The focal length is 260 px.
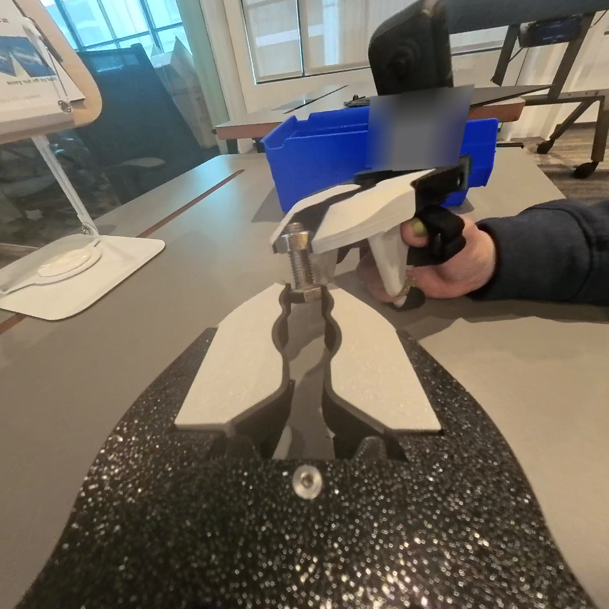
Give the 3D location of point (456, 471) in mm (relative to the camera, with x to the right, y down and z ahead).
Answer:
(33, 36, 55)

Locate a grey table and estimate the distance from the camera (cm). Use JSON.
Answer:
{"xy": [165, 329], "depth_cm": 24.5}

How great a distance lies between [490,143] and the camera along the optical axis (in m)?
0.300

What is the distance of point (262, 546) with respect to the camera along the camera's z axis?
0.042 m

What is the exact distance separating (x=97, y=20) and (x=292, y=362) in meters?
5.786

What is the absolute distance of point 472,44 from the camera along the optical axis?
8.777 ft

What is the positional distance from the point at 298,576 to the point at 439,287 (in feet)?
0.721

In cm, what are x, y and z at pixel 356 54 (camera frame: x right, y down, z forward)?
(62.7, -300.9, 307.0)

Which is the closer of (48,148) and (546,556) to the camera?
(546,556)

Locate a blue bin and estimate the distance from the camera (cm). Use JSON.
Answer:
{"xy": [316, 158], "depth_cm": 34.4}

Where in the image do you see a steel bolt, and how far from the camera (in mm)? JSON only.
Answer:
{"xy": [300, 267], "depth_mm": 119}

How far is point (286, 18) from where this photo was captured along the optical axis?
3066 millimetres

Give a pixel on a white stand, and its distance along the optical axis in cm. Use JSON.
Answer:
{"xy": [82, 263], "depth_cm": 34.3}

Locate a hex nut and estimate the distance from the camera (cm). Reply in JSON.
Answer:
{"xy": [293, 243], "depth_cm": 11.4}

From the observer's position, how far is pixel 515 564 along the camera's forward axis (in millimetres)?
40

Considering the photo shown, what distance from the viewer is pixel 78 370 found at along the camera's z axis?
0.723 feet

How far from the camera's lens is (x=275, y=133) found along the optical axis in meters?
0.388

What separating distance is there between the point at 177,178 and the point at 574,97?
294.5 centimetres

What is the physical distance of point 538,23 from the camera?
5.627 feet

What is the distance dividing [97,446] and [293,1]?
4539 millimetres

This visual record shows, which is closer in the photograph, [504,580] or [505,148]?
[504,580]

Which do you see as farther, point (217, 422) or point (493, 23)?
point (493, 23)
